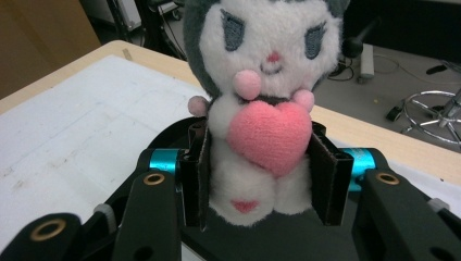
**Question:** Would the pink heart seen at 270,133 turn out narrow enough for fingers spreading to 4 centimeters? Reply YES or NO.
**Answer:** YES

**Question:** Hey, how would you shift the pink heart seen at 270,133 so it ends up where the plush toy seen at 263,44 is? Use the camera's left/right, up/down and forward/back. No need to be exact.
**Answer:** Left 0 centimeters, up 3 centimeters and back 0 centimeters

